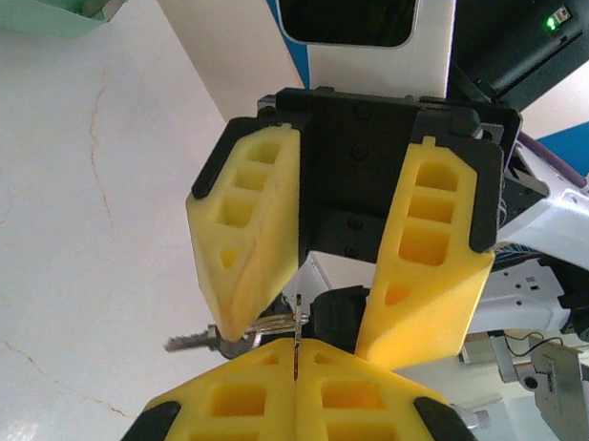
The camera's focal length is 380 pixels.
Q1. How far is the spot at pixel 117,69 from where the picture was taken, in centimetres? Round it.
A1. roughly 39 centimetres

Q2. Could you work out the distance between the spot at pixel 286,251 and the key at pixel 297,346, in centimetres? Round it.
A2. roughly 4 centimetres

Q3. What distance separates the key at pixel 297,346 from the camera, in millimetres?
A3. roughly 85 millimetres

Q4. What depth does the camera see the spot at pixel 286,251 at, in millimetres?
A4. roughly 125 millimetres

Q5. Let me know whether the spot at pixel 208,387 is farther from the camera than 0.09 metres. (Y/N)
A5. N

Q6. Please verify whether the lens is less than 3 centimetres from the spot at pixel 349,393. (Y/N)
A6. N

